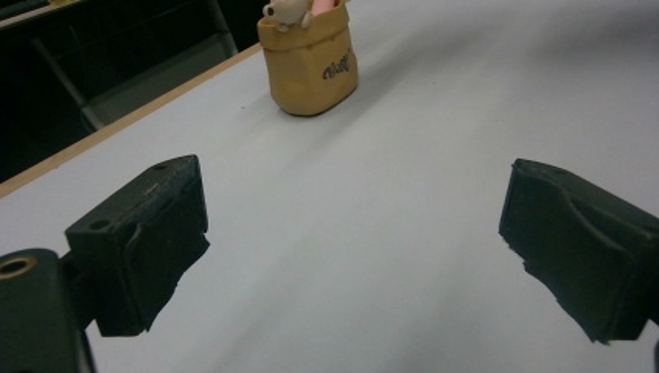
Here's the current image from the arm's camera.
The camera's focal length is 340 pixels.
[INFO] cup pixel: (311, 66)
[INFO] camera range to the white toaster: not in frame
